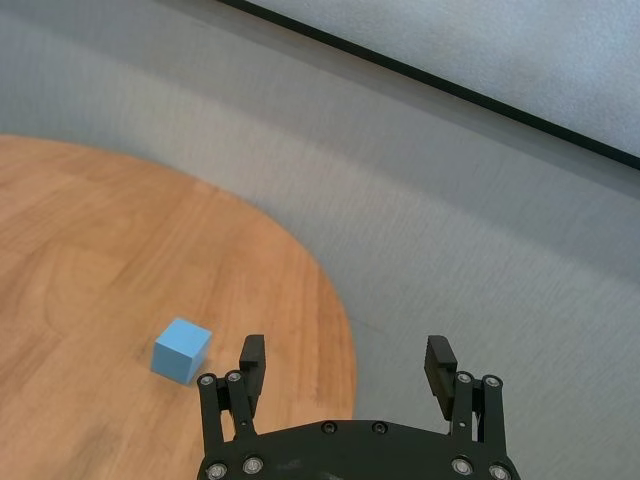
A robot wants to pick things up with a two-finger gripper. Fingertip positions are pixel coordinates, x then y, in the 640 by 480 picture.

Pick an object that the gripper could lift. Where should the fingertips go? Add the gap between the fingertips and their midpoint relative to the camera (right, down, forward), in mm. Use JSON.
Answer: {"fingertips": [[149, 345], [212, 373]], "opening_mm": 53, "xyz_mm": [-106, 89, 298]}

